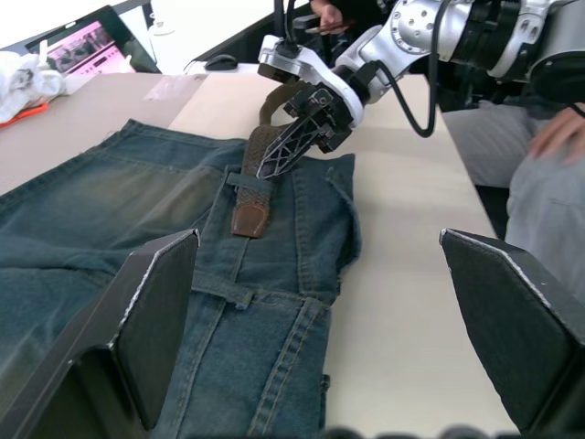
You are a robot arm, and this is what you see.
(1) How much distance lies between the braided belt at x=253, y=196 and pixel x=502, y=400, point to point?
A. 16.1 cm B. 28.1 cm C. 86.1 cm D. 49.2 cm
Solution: B.
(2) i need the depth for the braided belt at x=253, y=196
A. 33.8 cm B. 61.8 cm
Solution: A.
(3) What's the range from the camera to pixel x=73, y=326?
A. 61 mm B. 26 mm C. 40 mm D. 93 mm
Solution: A.
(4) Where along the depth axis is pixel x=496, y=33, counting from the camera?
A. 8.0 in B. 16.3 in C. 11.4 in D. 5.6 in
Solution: C.
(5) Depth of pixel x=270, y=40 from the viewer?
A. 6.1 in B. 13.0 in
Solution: B.
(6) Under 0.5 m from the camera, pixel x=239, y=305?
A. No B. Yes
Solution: B.
